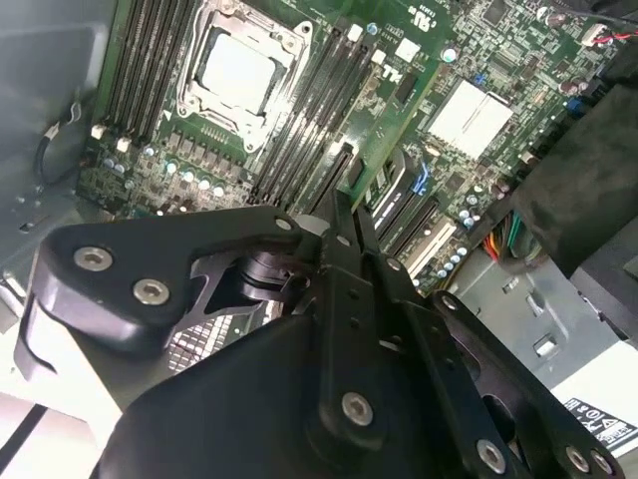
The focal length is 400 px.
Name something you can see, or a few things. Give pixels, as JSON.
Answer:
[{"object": "stick", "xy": [394, 120]}]

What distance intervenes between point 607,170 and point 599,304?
75 millimetres

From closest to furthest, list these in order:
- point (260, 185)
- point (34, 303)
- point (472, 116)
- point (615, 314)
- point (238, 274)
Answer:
point (34, 303) < point (238, 274) < point (615, 314) < point (472, 116) < point (260, 185)

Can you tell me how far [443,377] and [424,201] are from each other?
25.6cm

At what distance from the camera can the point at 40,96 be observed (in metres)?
0.24

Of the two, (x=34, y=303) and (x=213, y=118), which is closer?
(x=34, y=303)

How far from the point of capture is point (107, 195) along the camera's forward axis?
1.115 ft

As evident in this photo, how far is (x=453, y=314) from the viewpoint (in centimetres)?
11.6

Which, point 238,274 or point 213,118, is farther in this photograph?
point 213,118

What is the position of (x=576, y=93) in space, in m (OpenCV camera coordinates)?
(0.179, -0.099, 0.269)

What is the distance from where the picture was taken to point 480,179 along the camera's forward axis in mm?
309

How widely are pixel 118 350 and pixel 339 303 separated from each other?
0.04m

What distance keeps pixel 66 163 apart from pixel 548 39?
354mm

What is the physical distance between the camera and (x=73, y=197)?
33.5 centimetres

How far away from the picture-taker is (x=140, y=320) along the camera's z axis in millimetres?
67

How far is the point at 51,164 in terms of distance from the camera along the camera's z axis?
11.09 inches

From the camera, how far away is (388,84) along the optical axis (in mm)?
277

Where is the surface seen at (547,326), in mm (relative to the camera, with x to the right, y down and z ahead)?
(142, 56, 241)
